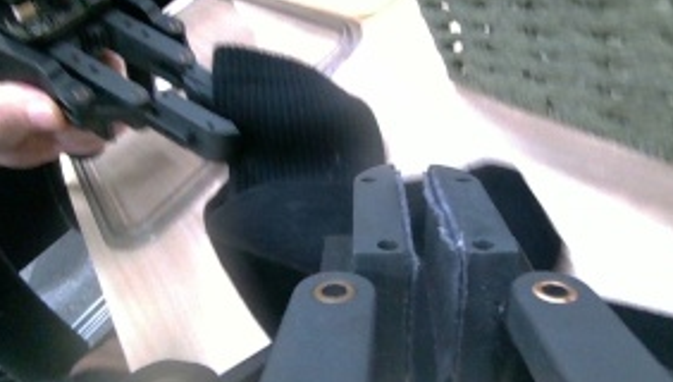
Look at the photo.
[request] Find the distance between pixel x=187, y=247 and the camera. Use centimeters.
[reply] 27.6 cm.
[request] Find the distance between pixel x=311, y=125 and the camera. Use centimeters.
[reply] 23.2 cm.
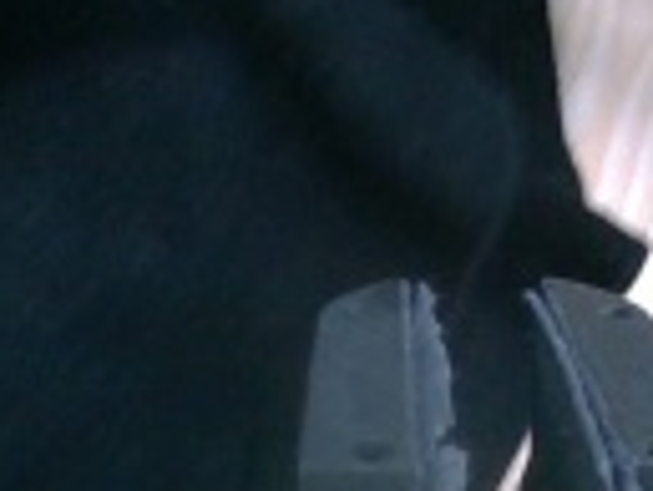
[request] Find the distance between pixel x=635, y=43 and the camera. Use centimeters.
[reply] 23.8 cm.
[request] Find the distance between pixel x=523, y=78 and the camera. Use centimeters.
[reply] 21.4 cm.
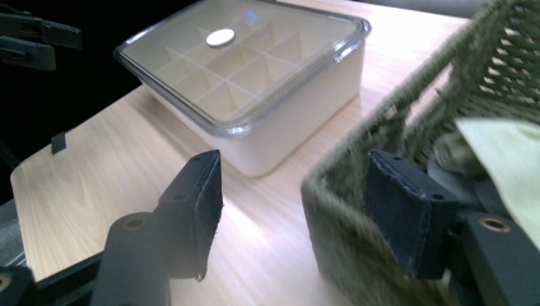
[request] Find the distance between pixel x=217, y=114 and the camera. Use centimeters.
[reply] 23.7 cm.
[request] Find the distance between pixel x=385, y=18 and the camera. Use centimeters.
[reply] 43.0 cm.
